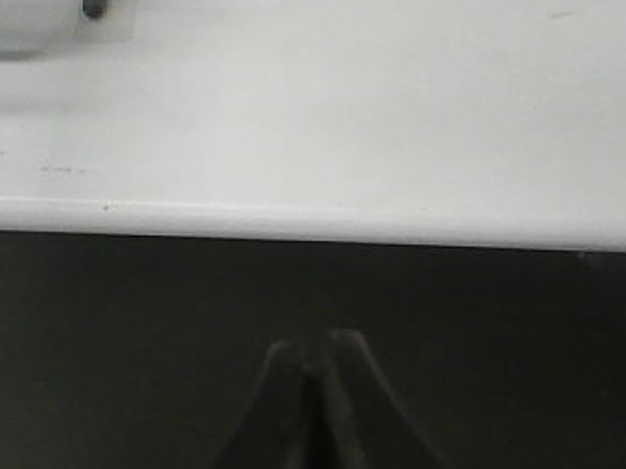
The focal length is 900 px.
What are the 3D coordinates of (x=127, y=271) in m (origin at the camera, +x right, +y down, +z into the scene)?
(-0.238, 0.047, 1.171)

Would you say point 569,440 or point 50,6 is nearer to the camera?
point 50,6

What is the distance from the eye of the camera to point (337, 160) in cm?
43.5

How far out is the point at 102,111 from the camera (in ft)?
1.466

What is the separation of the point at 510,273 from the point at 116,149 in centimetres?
81.5

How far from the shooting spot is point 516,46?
462mm

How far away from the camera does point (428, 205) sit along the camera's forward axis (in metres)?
0.425

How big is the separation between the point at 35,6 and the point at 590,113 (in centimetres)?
29.1

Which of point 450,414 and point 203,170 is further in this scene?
point 450,414

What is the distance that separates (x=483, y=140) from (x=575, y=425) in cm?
76.9

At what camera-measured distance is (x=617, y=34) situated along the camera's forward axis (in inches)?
18.32

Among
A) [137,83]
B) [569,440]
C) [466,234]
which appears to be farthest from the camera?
[569,440]

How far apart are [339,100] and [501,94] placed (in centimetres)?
8.1

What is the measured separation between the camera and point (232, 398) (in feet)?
3.792

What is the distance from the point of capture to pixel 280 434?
0.292 ft

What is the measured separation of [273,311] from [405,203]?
76.6 cm

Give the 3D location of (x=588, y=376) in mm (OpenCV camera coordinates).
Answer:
(338, 173, 1139)

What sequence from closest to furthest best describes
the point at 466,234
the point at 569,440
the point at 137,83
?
the point at 466,234, the point at 137,83, the point at 569,440

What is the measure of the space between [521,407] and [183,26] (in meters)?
0.801

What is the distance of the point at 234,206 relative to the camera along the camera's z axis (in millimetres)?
425

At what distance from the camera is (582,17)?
0.469 metres

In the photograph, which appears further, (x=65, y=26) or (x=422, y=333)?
(x=422, y=333)

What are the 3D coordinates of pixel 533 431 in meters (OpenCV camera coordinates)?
(0.264, 0.235, 1.119)
